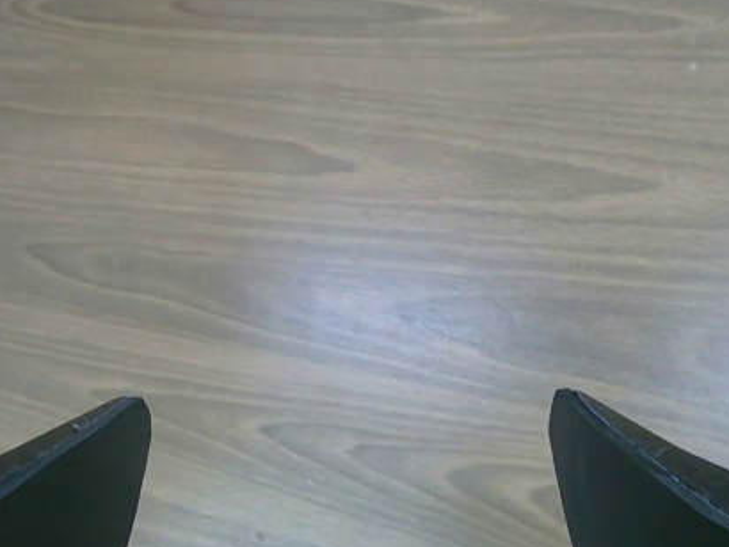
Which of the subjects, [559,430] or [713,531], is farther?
[559,430]

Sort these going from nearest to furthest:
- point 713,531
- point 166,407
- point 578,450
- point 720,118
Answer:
point 713,531 < point 578,450 < point 720,118 < point 166,407

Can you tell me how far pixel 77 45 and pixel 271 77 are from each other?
0.131 m

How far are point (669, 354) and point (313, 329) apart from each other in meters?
0.153

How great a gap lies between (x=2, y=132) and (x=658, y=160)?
0.358m

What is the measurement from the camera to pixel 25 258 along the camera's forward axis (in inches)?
15.42

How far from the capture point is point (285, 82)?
1.180 ft

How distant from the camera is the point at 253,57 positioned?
14.55 inches

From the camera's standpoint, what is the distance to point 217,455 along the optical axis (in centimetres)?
32.8

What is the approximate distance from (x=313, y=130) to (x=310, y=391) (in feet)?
0.417

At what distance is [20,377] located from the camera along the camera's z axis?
14.78 inches

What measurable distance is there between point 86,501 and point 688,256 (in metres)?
0.245

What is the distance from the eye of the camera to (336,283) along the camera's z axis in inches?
12.88

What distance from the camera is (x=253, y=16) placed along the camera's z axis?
375mm

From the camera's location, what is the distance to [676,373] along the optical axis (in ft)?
0.889

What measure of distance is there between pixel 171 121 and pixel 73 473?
0.968 feet

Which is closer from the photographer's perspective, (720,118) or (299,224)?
(720,118)

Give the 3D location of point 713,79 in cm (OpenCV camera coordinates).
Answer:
(14.4, -8.0, 29.2)

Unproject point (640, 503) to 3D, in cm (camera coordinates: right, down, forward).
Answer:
(3.9, 3.3, 9.8)

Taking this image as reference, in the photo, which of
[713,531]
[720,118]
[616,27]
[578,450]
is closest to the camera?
[713,531]

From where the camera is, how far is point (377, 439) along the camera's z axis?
0.999 feet

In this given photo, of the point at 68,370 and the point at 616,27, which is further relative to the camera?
the point at 68,370

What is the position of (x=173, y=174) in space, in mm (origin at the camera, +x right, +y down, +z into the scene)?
(-99, -51, 371)
